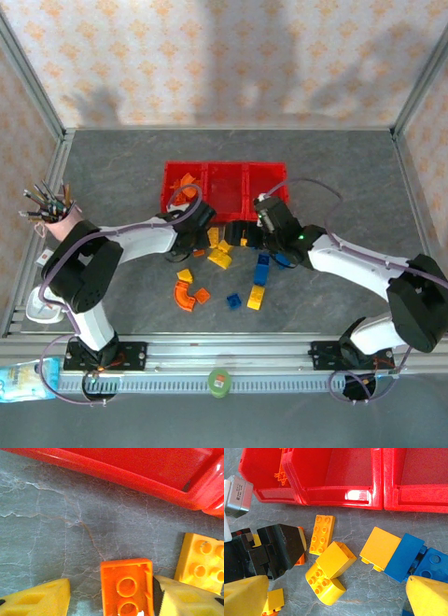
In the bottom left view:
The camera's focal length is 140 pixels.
<question>How long is a straight line from the fingertips to the orange lego seen at (127, 588)? Measure in centimeters. Tell me briefly.</question>
<answer>Around 1.3 centimeters to the orange lego seen at (127, 588).</answer>
